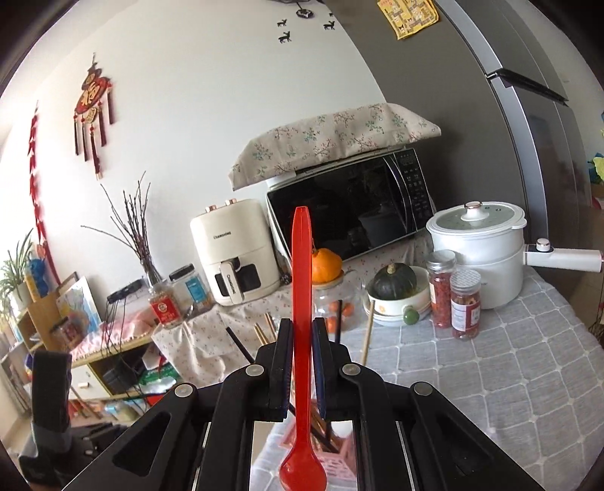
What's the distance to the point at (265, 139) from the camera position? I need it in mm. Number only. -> 492
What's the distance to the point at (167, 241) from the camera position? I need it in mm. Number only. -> 828
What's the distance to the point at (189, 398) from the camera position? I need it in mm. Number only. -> 61
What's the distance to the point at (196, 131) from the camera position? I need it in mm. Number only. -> 743
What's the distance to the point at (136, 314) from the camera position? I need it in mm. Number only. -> 759
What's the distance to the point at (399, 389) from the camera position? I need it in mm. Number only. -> 69
